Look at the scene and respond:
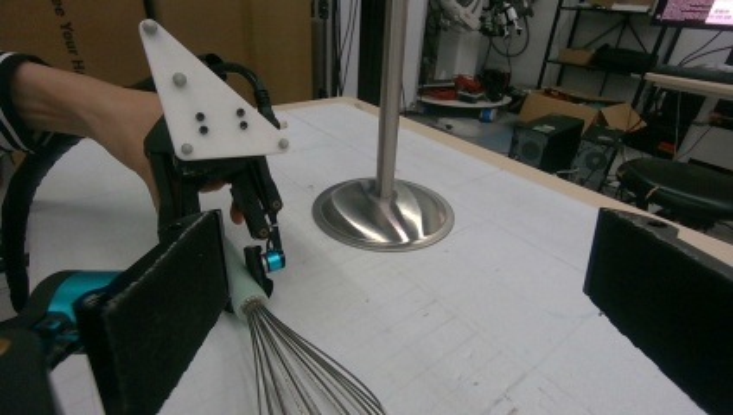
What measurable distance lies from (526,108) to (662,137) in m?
0.824

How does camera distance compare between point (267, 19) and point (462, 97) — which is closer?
point (267, 19)

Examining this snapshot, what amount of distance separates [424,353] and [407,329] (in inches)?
0.87

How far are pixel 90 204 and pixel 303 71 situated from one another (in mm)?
1810

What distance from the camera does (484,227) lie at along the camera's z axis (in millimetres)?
375

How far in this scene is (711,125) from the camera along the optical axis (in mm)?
1471

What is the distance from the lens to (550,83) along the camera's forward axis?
3.143 metres

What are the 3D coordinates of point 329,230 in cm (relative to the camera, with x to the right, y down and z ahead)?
(-3.5, 2.1, 35.6)

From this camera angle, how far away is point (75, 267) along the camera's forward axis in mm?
300

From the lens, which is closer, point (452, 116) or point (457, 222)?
point (457, 222)

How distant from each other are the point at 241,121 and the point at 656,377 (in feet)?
0.948

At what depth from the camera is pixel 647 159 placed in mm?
1108

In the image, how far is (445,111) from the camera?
3050 millimetres

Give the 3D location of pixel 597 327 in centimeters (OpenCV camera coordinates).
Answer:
(16.2, 8.4, 26.1)

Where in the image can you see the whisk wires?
(298, 370)

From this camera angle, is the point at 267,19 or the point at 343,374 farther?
the point at 267,19

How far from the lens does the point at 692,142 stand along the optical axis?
4.937ft

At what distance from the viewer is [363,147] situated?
0.554 meters
